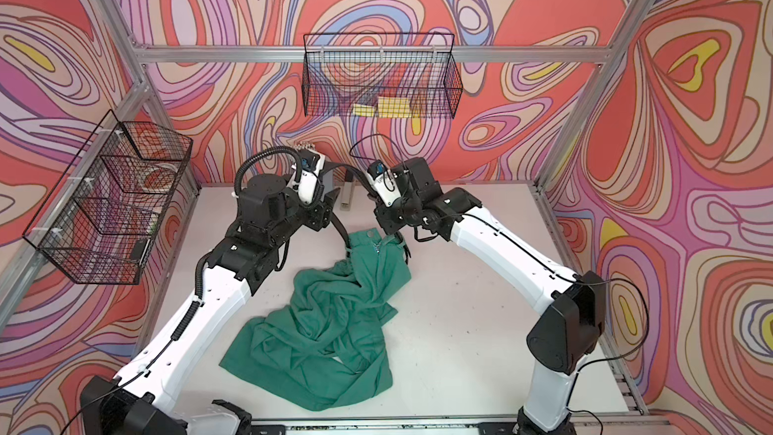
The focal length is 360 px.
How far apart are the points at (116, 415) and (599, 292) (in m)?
0.628
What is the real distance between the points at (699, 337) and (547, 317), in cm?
47.9
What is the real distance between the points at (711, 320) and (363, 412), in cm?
69.3
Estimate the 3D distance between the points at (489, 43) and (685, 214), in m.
0.576
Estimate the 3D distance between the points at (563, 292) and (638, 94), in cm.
66.5
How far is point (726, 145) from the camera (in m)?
0.648
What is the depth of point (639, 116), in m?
0.845
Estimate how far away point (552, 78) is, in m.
0.998
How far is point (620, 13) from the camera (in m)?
0.859
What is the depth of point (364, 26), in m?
0.895
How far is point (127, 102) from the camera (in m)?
0.887
